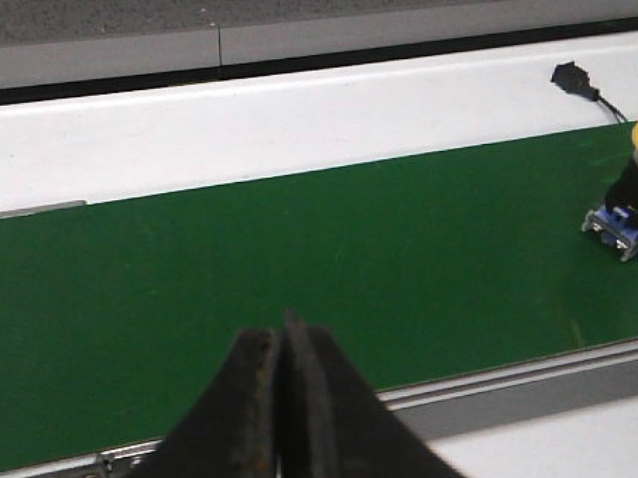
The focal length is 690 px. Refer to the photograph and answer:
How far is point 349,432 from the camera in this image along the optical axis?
0.083 meters

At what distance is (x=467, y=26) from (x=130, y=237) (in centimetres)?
37.6

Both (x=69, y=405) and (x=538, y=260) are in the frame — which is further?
(x=538, y=260)

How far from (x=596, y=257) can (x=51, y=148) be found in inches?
15.19

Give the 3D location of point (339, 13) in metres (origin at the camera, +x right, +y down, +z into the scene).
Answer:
(0.016, -0.181, 0.552)

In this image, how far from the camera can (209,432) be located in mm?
82

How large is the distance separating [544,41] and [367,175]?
31.0cm

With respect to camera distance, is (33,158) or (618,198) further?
(33,158)

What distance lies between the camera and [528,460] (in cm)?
39.0

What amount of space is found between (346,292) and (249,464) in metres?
0.295

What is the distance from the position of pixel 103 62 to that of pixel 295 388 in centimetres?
50.0

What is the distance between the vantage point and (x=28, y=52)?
1.711ft

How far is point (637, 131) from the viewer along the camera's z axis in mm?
356

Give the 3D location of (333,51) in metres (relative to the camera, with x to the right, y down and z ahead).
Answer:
(0.013, -0.163, 0.597)

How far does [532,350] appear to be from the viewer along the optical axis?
352 millimetres

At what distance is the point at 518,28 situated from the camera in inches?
24.67

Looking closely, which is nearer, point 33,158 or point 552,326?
point 552,326

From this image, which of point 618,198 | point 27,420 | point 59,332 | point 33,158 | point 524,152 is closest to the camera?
point 27,420

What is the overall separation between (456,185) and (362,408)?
1.127 feet

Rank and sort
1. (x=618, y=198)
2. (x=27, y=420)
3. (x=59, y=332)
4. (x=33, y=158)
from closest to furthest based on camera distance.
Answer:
(x=27, y=420), (x=59, y=332), (x=618, y=198), (x=33, y=158)

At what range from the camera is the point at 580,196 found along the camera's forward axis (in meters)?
0.419

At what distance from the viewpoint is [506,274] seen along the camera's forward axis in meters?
0.380

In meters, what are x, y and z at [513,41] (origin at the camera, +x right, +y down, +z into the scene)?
(0.174, -0.178, 0.632)
